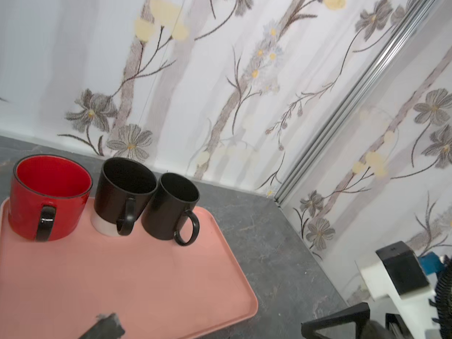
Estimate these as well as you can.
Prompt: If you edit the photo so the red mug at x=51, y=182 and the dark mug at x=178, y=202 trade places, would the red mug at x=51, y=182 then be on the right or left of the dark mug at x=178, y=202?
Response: right

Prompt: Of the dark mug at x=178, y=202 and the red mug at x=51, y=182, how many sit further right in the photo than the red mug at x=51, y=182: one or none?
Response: one

